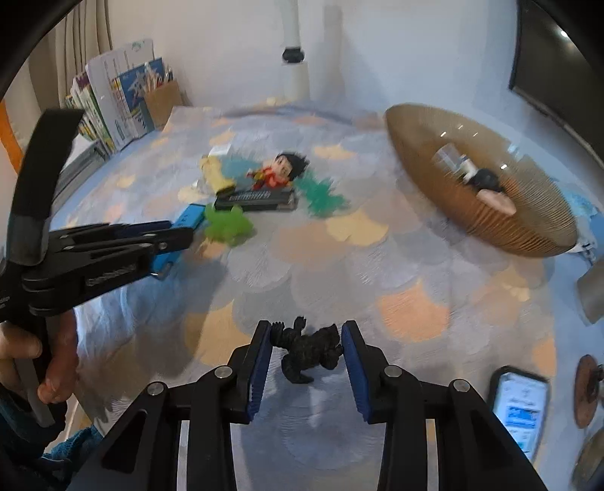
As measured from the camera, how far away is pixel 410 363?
132 millimetres

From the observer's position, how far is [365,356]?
86 millimetres

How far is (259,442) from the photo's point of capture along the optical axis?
0.108m

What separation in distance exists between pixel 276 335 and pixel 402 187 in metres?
0.212

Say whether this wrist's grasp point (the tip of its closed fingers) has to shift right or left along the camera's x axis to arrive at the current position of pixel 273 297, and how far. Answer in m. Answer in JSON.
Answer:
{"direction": "left", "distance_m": 0.024}

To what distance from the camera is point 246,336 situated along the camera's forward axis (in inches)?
5.91

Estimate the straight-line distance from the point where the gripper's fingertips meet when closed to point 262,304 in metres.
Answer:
0.048

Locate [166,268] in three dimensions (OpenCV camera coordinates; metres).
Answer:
(-0.120, 0.003, 0.177)

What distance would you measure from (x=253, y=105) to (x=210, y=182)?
0.764ft

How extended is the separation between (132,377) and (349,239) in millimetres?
214

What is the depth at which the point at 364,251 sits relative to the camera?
187mm

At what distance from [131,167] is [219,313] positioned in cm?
39.3

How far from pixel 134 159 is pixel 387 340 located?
525 millimetres

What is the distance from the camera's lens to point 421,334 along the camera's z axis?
14.3 centimetres

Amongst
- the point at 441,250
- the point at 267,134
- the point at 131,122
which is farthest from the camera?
the point at 131,122

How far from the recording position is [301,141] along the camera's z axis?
0.295m

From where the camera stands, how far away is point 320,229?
204 millimetres

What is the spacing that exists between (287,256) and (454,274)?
0.143 meters

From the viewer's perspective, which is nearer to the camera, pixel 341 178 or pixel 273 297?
pixel 273 297

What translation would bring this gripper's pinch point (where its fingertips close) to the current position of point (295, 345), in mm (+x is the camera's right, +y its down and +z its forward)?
(-6, 6, -10)

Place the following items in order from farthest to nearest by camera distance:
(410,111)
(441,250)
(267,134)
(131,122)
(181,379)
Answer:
(131,122) > (267,134) > (410,111) > (441,250) > (181,379)

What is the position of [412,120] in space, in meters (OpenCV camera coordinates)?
(0.144, -0.193, 0.242)

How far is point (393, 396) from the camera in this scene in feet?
0.216

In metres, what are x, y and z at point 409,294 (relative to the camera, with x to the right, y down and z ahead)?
(0.078, 0.021, 0.161)

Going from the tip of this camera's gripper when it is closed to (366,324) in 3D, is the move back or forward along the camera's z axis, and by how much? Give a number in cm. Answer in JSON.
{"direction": "forward", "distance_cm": 2.2}

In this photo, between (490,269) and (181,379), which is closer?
(181,379)

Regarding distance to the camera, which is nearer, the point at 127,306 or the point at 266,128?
the point at 127,306
